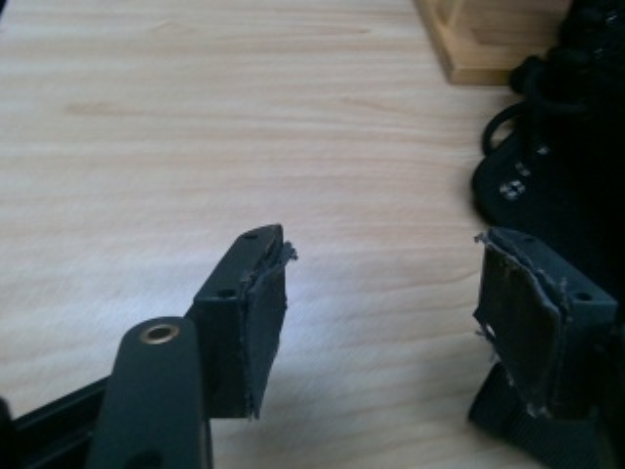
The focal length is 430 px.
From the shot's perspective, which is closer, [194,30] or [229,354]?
[229,354]

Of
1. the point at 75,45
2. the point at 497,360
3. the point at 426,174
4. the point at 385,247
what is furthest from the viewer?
the point at 75,45

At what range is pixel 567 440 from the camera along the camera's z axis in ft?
0.32

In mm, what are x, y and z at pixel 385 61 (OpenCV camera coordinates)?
(39, -91, 221)

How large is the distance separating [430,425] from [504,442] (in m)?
0.02

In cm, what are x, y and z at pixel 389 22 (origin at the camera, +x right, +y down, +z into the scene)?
(4.5, -12.2, 24.1)

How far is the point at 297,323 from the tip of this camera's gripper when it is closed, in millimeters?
42

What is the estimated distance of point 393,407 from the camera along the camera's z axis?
127 millimetres

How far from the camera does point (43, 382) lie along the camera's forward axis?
0.413ft

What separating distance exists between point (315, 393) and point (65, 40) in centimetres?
20.0

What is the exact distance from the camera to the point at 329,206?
167mm

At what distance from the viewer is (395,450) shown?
0.396 feet

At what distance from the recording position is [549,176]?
17.2 cm

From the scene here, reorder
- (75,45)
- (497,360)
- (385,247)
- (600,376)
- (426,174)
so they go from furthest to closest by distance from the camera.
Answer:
(75,45), (426,174), (385,247), (497,360), (600,376)

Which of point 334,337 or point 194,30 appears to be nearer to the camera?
point 334,337

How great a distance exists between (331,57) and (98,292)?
156mm

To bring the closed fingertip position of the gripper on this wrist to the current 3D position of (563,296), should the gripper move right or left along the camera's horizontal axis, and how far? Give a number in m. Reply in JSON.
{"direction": "right", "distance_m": 0.025}

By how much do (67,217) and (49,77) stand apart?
8.0 cm

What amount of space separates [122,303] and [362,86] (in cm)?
14.5

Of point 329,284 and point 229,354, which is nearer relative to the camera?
point 229,354

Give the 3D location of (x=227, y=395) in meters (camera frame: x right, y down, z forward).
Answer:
(-0.015, 0.028, 0.075)

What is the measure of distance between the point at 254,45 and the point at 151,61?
0.05 metres

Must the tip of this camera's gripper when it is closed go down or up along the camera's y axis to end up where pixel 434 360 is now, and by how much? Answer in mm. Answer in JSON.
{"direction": "down", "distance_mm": 34}

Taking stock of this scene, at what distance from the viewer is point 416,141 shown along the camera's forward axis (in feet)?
0.62

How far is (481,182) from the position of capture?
0.555 ft

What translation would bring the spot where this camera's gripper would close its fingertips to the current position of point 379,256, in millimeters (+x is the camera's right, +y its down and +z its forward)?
(7, 1, 43)

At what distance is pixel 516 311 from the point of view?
8.2 centimetres
